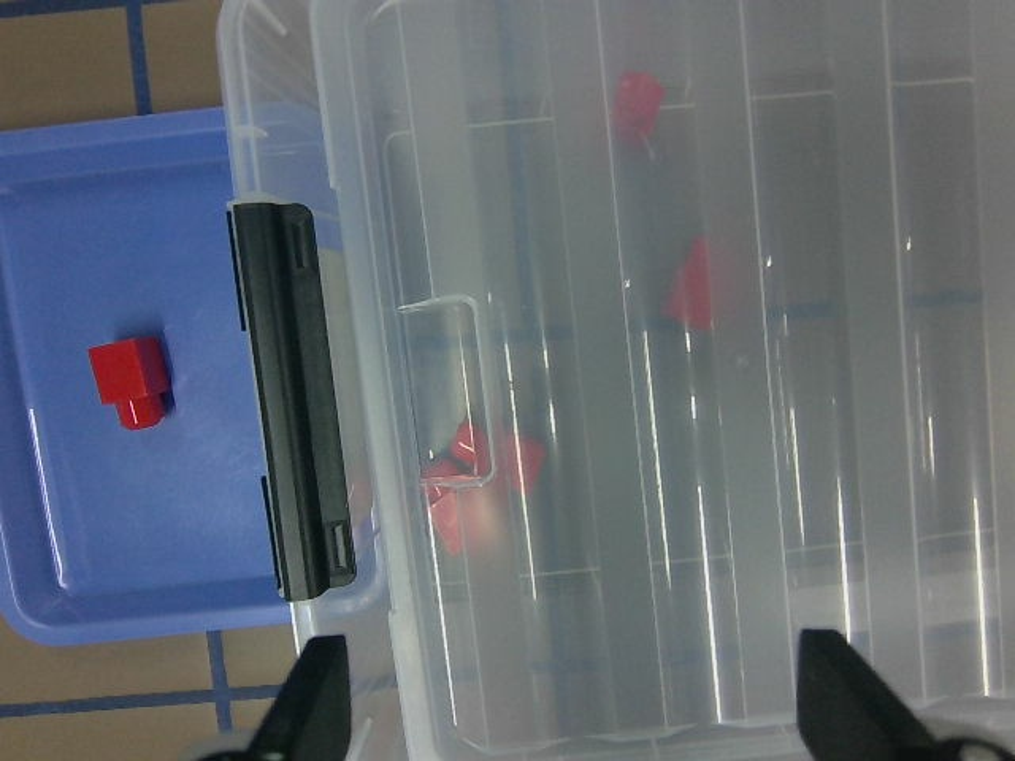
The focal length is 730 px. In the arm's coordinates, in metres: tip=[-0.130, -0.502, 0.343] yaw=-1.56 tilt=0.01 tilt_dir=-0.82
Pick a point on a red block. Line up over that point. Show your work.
Red block: pixel (132, 379)
Going straight down, the gripper lands at: (527, 415)
Offset right in the picture ≈ -0.259 m
Offset up in the picture ≈ 0.030 m
Picture right, in the arm's axes = (cos(yaw), sin(yaw)) = (cos(-1.56), sin(-1.56)) = (0.011, -1.000)
Picture up, in the arm's axes = (-sin(yaw), cos(yaw)) = (1.000, 0.011)
Move = offset right · picture right + offset up · picture up = -0.259 · (0.011, -1.000) + 0.030 · (1.000, 0.011) = (0.027, 0.259) m
Goal = tip + move = (-0.130, -0.502) + (0.027, 0.259) = (-0.103, -0.243) m
Distance to move = √(0.027² + 0.259²) = 0.260 m
Lined up to begin with (within 0.02 m)? 0.260 ≥ 0.02, so no
